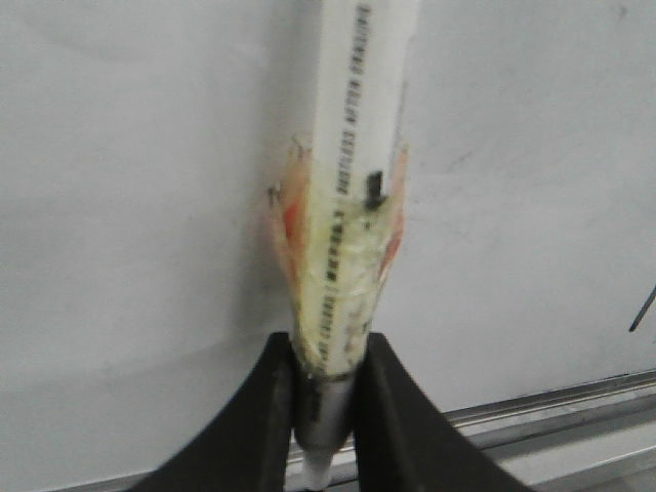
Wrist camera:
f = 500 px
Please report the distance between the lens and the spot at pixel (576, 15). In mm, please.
105 millimetres.
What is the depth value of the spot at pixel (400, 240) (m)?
0.121 metres.
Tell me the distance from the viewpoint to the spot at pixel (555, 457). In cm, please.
22.9 centimetres.
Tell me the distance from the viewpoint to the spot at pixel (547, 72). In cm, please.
11.1 centimetres.
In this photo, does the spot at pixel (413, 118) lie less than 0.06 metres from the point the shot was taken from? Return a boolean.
False
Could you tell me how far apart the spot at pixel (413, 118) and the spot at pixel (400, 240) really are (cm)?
3.0 centimetres.
